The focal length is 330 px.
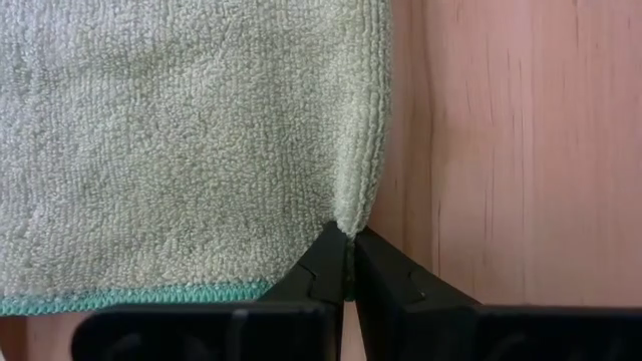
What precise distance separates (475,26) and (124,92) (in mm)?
113

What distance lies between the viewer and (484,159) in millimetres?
97

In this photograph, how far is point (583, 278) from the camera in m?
0.096

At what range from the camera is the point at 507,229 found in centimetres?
9.7

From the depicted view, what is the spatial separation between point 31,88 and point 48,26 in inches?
0.83

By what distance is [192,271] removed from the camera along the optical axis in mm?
105

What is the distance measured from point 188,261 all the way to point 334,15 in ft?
0.301

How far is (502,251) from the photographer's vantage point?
0.097 metres

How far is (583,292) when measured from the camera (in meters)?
0.096

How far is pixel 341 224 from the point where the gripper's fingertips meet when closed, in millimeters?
12

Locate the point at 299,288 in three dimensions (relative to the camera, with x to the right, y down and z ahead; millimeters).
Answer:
(-5, 20, 62)

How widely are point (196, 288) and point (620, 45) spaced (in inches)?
5.92

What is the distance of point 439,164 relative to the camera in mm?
99

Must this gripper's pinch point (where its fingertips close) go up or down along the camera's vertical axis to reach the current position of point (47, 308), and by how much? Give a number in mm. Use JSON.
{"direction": "down", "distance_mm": 22}

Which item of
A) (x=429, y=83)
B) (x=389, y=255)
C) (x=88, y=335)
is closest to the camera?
(x=88, y=335)

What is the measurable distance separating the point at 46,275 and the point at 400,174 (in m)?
0.120

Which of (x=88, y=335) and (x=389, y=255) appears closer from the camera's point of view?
(x=88, y=335)

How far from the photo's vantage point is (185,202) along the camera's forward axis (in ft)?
0.347

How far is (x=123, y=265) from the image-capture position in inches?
4.23

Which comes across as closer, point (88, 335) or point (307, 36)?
point (88, 335)

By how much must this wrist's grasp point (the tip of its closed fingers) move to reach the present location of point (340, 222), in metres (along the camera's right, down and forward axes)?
(-0.005, -0.007, -0.008)

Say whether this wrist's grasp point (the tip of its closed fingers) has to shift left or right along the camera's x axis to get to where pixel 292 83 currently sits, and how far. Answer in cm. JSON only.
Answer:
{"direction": "left", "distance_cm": 2.0}

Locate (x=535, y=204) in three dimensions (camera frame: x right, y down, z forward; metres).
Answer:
(0.064, 0.006, 0.097)

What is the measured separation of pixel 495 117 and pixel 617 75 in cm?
3.8

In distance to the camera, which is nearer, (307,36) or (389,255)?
(389,255)

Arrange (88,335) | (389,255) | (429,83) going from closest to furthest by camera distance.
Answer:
(88,335)
(389,255)
(429,83)

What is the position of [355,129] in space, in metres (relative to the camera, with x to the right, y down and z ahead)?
(0.010, -0.016, 0.099)
